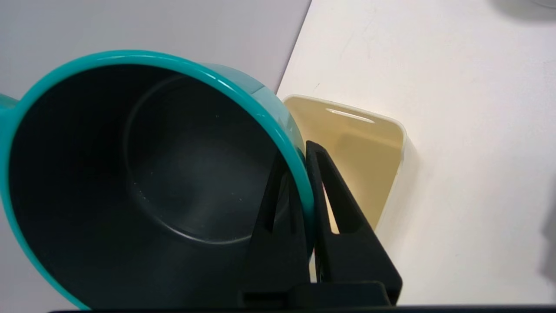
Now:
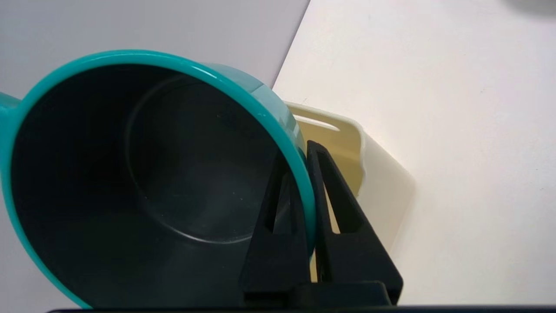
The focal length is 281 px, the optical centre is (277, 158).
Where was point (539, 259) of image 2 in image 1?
[509, 210]
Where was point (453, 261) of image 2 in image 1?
[448, 216]
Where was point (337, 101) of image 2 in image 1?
[348, 86]
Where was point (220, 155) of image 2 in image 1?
moved
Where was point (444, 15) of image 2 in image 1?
[443, 12]
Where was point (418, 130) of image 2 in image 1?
[420, 113]
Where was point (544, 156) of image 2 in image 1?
[517, 134]
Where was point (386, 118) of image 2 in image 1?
[393, 102]
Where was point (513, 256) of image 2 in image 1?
[492, 209]
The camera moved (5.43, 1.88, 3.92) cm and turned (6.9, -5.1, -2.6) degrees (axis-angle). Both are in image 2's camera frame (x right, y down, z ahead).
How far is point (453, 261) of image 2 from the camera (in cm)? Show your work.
Same point in image 1: (448, 216)
Lens distortion: small
With the camera's turn undone = (448, 216) rotated by (-6.9, 5.1, 2.6) degrees = (488, 266)
Disparity in x = 488 − 453 = 35 px
Pixels from centre = 488 − 277 = 211 px
Depth = (focal length × move right − pixels from centre × move ahead) ÷ disparity = (281 × 5.43 − 211 × 3.92) ÷ 35 = (1525.83 − 827.12) ÷ 35 = 698.71 ÷ 35 = 20.0 cm
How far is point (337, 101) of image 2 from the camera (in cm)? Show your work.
Same point in image 1: (348, 86)
Lens distortion: small
With the camera's turn undone = (348, 86) rotated by (-6.9, 5.1, 2.6) degrees = (376, 124)
Disparity in x = 376 − 337 = 39 px
Pixels from centre = 376 − 277 = 99 px
Depth = (focal length × move right − pixels from centre × move ahead) ÷ disparity = (281 × 5.43 − 99 × 3.92) ÷ 39 = (1525.83 − 388.08) ÷ 39 = 1137.75 ÷ 39 = 29.2 cm
